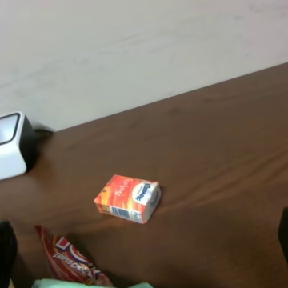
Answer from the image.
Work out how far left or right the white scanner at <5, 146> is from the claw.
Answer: left by 24.7cm
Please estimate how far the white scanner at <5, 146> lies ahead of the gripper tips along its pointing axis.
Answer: 35.0cm
